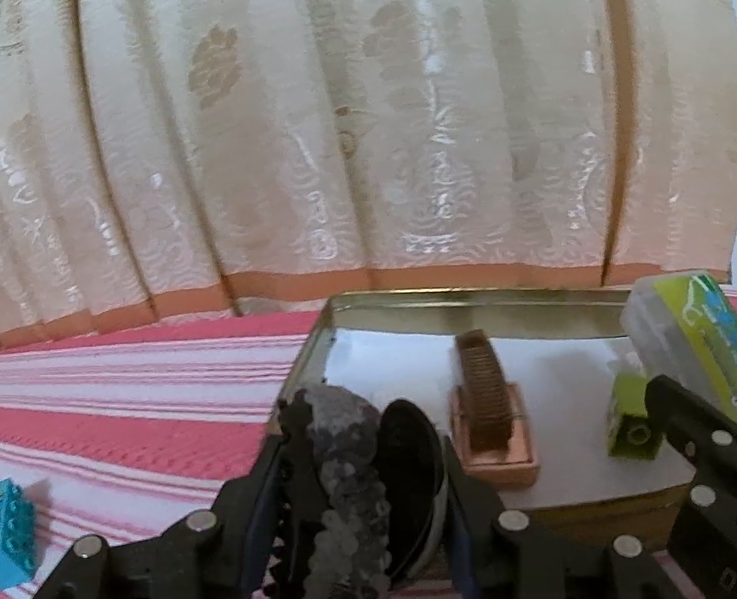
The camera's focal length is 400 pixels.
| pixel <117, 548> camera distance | 6 centimeters. |
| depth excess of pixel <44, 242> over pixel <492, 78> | 5 centimeters. |
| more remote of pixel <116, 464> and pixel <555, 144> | Pixel <555, 144>. |
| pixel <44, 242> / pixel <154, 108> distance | 22 centimeters. |
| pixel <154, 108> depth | 30 centimeters. |
